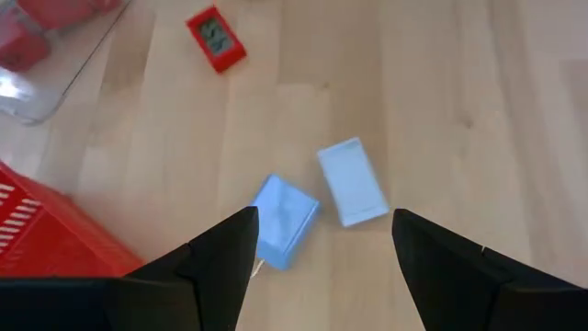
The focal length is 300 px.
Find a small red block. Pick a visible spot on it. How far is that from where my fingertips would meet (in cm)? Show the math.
Where the fingertips would meet: pixel (324, 220), depth ≈ 11.0 cm
Small red block: pixel (216, 37), depth ≈ 28.6 cm
Ahead = object depth − fingertip depth = 28.6 − 11.0 = 17.6 cm
Right of the fingertips ≈ -8.8 cm
Down from the fingertips ≈ -14.6 cm
Total distance = √(ahead² + right² + down²) = √(17.6² + (-8.8)² + (-14.6)²) = 24.5 cm
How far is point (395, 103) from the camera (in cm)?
25.0
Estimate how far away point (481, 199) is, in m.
0.218
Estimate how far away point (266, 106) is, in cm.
26.8
